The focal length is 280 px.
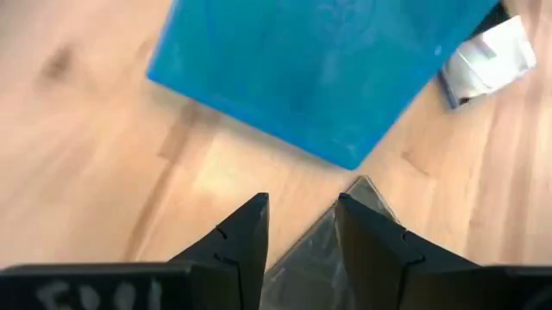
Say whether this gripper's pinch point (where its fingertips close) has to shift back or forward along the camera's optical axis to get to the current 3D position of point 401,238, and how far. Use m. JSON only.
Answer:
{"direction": "back", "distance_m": 0.039}

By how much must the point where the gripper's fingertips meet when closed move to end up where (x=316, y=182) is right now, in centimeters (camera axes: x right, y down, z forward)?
(1.5, -0.3, 7.6)

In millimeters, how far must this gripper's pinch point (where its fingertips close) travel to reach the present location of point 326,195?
81

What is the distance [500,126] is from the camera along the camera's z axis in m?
0.270

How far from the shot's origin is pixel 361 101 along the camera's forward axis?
0.533 feet

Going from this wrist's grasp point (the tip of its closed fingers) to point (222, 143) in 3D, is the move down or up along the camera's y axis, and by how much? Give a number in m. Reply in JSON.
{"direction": "up", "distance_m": 0.028}

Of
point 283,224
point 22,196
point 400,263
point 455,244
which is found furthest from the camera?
point 455,244

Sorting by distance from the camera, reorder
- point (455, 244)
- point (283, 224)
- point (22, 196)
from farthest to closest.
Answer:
point (455, 244) → point (283, 224) → point (22, 196)

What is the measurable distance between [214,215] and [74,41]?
0.117m

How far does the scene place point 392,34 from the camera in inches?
5.73

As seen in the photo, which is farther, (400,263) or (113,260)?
(113,260)

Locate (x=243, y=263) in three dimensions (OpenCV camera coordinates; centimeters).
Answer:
(-0.8, 2.4, 6.4)

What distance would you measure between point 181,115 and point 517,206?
312 millimetres

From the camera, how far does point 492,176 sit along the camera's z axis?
256mm

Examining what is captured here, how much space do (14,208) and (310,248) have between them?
6.06 inches

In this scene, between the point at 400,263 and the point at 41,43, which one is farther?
the point at 41,43

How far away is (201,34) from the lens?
0.143 meters

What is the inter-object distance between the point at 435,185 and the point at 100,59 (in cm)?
24.8

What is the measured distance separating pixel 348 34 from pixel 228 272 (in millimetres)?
136

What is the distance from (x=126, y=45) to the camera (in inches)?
5.97

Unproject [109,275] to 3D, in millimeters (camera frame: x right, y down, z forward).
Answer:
(-22, 15, 35)

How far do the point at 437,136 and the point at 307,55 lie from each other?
0.492ft

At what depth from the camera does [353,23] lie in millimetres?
143

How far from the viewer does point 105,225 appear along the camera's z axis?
13.9cm

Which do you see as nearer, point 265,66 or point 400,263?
point 400,263

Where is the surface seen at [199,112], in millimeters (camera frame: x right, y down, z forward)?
(-46, -27, 162)

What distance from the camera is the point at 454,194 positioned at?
23.4 centimetres
